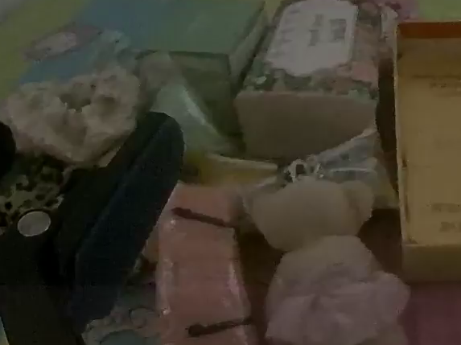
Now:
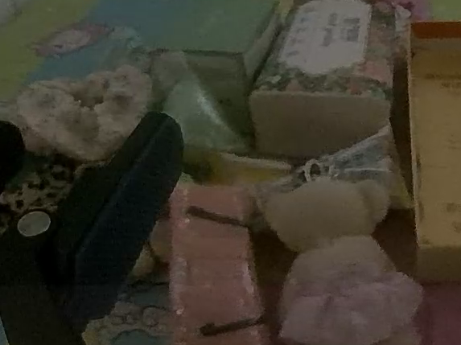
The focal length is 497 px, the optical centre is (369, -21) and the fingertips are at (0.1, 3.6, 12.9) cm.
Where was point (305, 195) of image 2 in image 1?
[290, 196]
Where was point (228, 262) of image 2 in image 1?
[214, 263]
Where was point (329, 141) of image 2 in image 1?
[315, 141]
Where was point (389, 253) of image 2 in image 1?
[375, 253]
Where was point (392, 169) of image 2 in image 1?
[377, 169]
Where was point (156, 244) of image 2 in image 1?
[144, 245]
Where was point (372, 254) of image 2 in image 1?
[358, 254]
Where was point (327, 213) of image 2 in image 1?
[312, 213]
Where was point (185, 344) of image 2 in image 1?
out of view
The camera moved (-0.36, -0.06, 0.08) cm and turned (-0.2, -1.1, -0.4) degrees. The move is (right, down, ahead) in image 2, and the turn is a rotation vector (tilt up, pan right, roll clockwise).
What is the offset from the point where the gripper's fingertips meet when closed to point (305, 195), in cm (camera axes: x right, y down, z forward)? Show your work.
Same point in image 1: (290, 196)
Lens distortion: too large to triangulate
Depth by eye: about 22.0 cm
Right of the camera: about -3.0 cm
Down from the camera: about 10.3 cm
From the fingertips = (right, down, depth) - fingertips = (-3.0, 10.3, 22.0) - (0.1, 3.6, 12.9) = (-3.1, 6.7, 9.1) cm
Between the fingers? no
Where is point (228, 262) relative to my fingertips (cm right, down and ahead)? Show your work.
Same point in image 1: (214, 263)
Lens distortion: too large to triangulate
Depth by eye: about 19.6 cm
Right of the camera: about -6.5 cm
Down from the camera: about 13.1 cm
From the fingertips = (right, down, depth) - fingertips = (-6.5, 13.1, 19.6) - (0.1, 3.6, 12.9) = (-6.6, 9.5, 6.7) cm
Between the fingers? no
